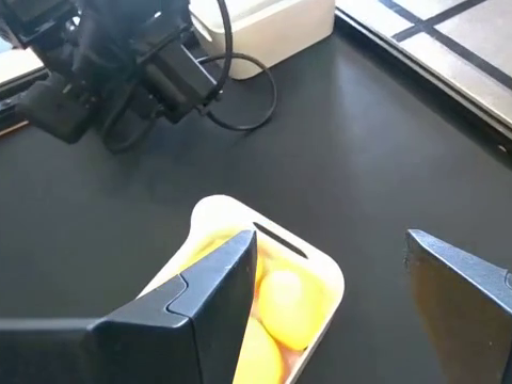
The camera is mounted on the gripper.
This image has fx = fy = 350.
Tool tip moves 26 cm along its heading. Still short of the fruits at column 276, row 304 afterwards? no
Using the camera on my hand, how far up or down is the fruits at column 276, row 304 from where I point? 11.9 cm down
Determine the left-right offset of the fruits at column 276, row 304 from the fingertips. 3.4 cm to the left
